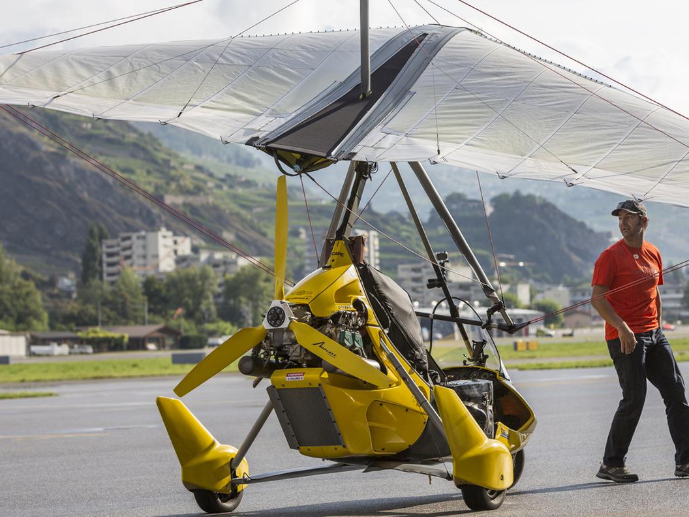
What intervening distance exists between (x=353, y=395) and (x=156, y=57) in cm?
451

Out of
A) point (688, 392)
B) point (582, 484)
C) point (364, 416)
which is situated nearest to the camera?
point (364, 416)

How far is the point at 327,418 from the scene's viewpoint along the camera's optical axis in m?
7.38

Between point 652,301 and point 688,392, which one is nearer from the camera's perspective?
point 652,301

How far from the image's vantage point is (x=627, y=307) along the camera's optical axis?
8.89m

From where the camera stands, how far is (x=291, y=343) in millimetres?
7432

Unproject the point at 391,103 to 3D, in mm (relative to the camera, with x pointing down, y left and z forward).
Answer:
(-1289, -394, 8242)

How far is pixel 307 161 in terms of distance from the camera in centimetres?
791

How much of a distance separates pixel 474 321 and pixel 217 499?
2.69 meters

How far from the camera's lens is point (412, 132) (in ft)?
25.6

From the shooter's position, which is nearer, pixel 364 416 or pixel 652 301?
pixel 364 416

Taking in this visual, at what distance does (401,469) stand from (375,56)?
379 centimetres

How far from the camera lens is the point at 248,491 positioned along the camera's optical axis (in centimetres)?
940

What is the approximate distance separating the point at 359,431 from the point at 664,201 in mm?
2826

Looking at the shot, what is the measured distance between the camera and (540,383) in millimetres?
26023

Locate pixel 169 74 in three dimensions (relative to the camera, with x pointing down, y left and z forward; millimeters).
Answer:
(-1764, 1681, 9574)

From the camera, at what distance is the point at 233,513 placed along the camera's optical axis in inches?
313

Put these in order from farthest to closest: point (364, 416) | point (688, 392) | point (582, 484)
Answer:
point (688, 392) → point (582, 484) → point (364, 416)

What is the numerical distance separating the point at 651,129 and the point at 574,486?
10.2 feet

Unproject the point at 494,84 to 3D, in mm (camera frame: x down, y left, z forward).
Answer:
(-1500, -1292, 8522)

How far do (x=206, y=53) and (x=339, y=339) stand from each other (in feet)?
12.9

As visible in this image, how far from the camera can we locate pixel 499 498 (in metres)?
7.56
